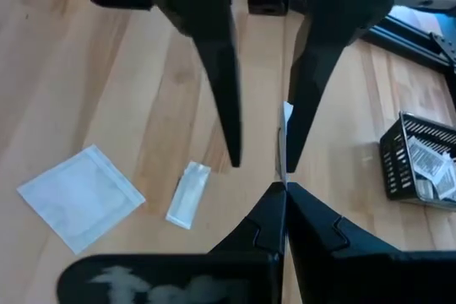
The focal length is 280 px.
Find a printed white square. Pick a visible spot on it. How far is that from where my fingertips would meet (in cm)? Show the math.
Where the fingertips would meet: at (291, 198), depth ≈ 10.9 cm
Printed white square: at (83, 197), depth ≈ 21.3 cm
Ahead = object depth − fingertip depth = 21.3 − 10.9 = 10.4 cm
Right of the fingertips ≈ -15.2 cm
Down from the fingertips ≈ 1.7 cm
Total distance = √(ahead² + right² + down²) = √(10.4² + (-15.2)² + 1.7²) = 18.5 cm
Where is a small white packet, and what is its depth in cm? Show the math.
Pixel: (192, 185)
Opposite edges: (177, 224), (198, 164)
Size in pixels = √((198 − 177)² + (224 − 164)²) = 64 px
Real size ≈ 5.8 cm
Depth = focal length × real size / size in pixels = 280 × 5.8 / 64 = 25.4 cm
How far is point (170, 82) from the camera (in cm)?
28.4
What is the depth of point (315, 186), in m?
0.30
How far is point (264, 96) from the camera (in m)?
0.33
